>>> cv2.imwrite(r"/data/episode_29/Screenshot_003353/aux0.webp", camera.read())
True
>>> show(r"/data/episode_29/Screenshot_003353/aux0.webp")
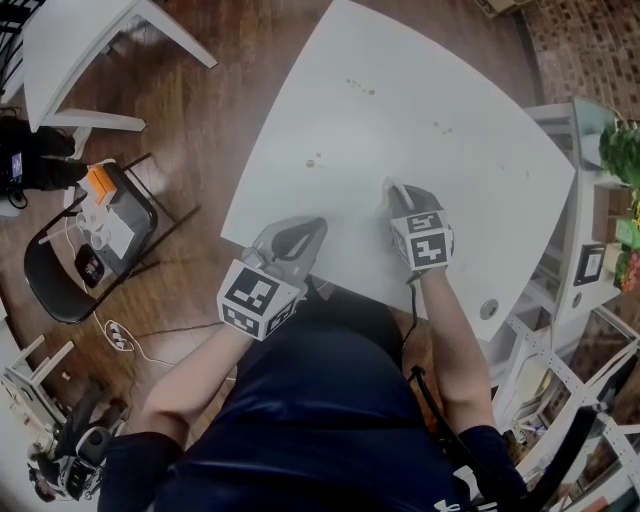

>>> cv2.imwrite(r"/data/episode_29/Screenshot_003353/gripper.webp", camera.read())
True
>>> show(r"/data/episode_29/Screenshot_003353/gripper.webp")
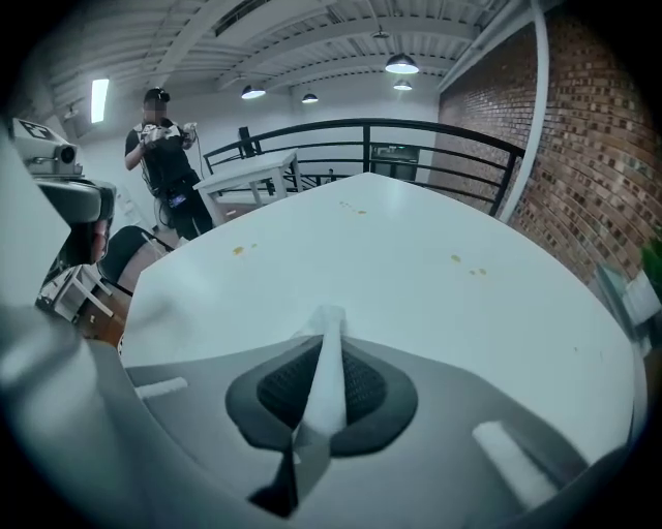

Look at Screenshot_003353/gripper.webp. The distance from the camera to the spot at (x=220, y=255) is 196 millimeters.
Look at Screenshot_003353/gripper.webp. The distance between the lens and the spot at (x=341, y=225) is 217 millimeters.
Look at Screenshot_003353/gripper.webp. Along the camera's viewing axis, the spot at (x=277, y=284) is 151 millimeters out.
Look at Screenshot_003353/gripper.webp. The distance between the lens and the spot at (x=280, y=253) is 186 millimeters.
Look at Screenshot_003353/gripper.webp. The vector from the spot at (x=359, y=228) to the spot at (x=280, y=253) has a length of 110 millimeters.
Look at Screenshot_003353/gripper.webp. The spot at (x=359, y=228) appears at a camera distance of 209 millimeters.
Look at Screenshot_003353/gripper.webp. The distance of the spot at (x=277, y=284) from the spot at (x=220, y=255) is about 116 millimeters.
